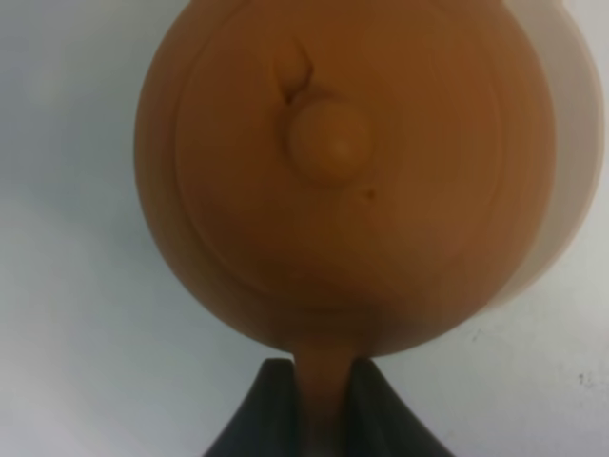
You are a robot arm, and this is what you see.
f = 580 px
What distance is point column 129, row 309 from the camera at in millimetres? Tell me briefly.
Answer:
Relative to the camera, point column 129, row 309 sits at a depth of 209 mm.
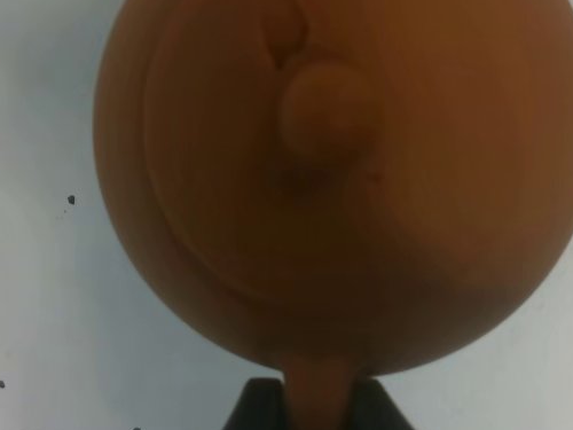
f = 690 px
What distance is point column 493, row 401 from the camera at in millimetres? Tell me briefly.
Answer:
Relative to the camera, point column 493, row 401 sits at a depth of 236 mm.
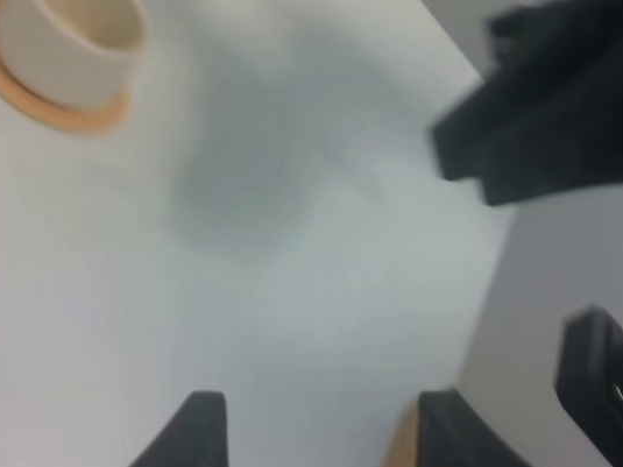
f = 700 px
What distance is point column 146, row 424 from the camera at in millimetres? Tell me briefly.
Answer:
Relative to the camera, point column 146, row 424 sits at a depth of 273 mm.
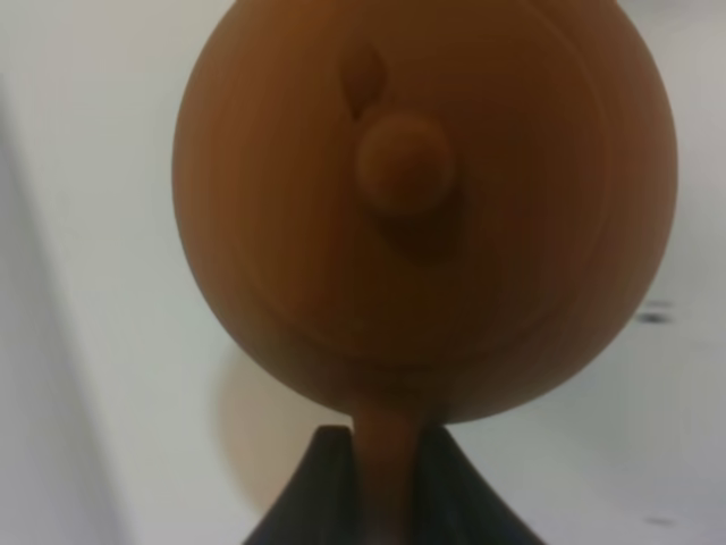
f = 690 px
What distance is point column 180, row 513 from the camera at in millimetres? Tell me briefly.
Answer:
Relative to the camera, point column 180, row 513 sits at a depth of 438 mm.
